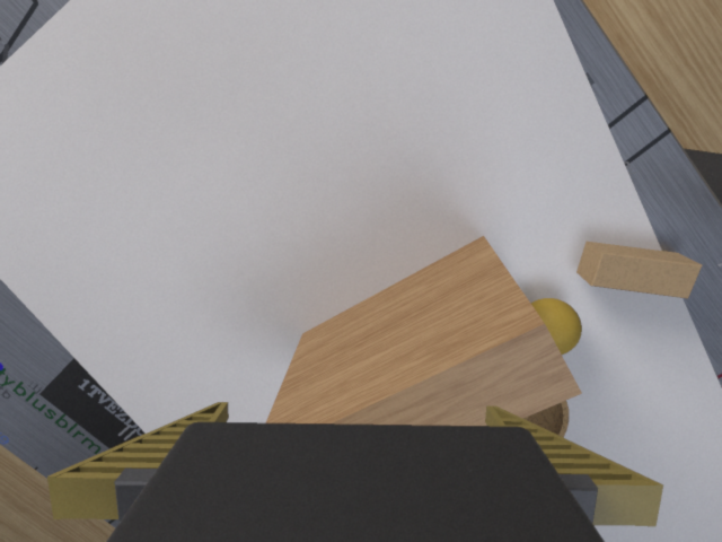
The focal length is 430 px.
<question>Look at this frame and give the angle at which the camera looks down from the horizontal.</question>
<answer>69 degrees.</answer>
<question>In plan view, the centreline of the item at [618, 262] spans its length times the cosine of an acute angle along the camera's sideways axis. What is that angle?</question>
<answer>6 degrees.</answer>
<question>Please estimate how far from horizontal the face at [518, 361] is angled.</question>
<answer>0 degrees.</answer>
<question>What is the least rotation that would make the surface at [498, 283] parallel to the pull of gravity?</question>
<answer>0 degrees.</answer>
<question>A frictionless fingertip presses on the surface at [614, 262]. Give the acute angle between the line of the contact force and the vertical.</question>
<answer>0 degrees.</answer>
